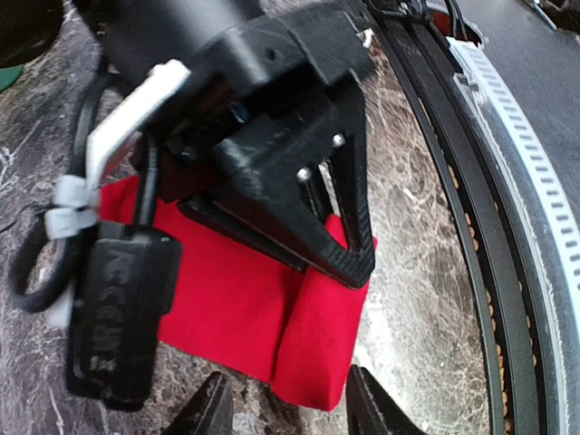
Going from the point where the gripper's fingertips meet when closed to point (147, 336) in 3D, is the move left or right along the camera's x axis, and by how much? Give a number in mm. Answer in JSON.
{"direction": "left", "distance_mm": 36}

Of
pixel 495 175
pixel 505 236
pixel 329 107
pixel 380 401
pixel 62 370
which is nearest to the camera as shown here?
pixel 380 401

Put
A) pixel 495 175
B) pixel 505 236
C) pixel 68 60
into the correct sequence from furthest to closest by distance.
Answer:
1. pixel 68 60
2. pixel 495 175
3. pixel 505 236

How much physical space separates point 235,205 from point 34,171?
0.663 ft

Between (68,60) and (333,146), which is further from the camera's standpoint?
(68,60)

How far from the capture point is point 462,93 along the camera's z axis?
224mm

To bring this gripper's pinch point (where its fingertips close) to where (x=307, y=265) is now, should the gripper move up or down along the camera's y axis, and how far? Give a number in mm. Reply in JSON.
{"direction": "up", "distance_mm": 32}

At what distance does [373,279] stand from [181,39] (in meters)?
0.14

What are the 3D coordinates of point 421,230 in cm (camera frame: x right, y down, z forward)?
(8.1, 0.7, 16.9)

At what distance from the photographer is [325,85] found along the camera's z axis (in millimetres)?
68

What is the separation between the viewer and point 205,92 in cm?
6.5

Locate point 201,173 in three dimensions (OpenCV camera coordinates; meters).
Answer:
(-0.023, -0.013, 0.085)

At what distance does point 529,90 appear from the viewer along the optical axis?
0.772 feet

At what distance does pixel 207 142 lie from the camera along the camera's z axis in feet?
0.30

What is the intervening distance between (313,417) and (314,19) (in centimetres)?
15.5

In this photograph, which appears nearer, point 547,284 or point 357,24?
point 357,24

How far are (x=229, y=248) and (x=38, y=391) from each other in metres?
0.14

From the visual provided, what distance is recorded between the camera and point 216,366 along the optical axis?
0.14 metres

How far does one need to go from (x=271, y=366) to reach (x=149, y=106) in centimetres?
11.5

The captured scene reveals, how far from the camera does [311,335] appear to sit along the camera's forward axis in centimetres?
11.9

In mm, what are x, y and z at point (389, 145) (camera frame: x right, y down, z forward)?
(71, -49, 195)

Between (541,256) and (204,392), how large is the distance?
21.1cm

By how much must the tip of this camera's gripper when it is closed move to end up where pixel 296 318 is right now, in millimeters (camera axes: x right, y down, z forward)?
(4, -10, 34)

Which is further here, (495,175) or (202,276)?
(495,175)

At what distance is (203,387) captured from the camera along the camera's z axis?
0.07 meters

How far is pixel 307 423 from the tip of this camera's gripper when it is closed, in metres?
0.06

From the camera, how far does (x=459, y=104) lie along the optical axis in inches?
8.59
